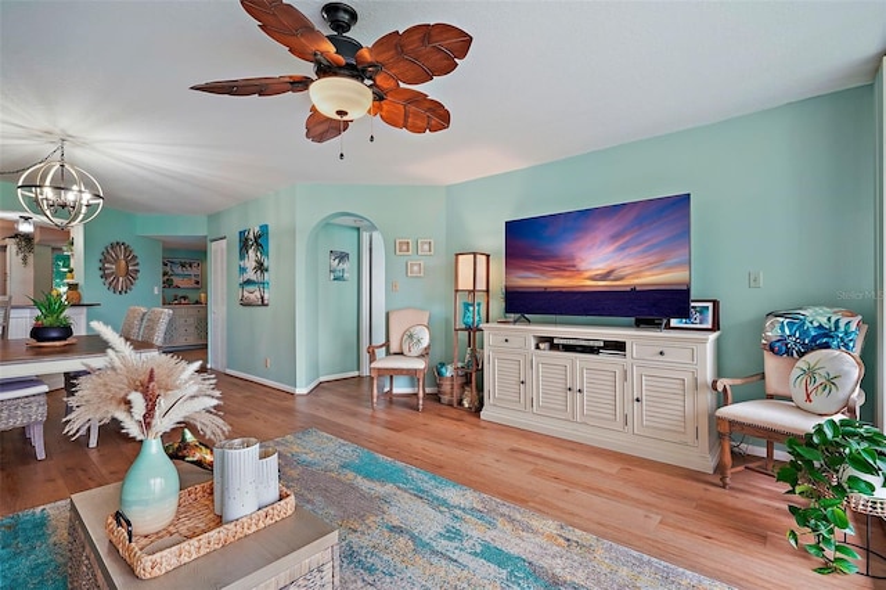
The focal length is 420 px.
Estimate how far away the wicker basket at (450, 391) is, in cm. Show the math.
Endpoints: (451, 375), (451, 405)
Physical size ≈ 30.8 cm
Size in the image = 405 − 375 = 30 px
Distance = focal length × physical size ÷ size in the image = 420 × 30.8 ÷ 30 = 431.2 cm
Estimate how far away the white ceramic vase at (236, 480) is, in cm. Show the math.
Endpoints: (236, 438), (233, 521)
Physical size ≈ 24.7 cm
Size in the image = √((236 − 233)² + (521 − 438)²) = 83 px
Distance = focal length × physical size ÷ size in the image = 420 × 24.7 ÷ 83 = 125.0 cm
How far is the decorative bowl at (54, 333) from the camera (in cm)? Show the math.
Endpoints: (29, 334), (73, 333)
Physical size ≈ 33.7 cm
Size in the image = √((73 − 29)² + (334 − 333)²) = 44 px
Distance = focal length × physical size ÷ size in the image = 420 × 33.7 ÷ 44 = 321.7 cm
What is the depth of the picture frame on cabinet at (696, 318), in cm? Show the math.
Endpoints: (667, 322), (719, 322)
Physical size ≈ 37.9 cm
Size in the image = 719 − 667 = 52 px
Distance = focal length × physical size ÷ size in the image = 420 × 37.9 ÷ 52 = 306.1 cm
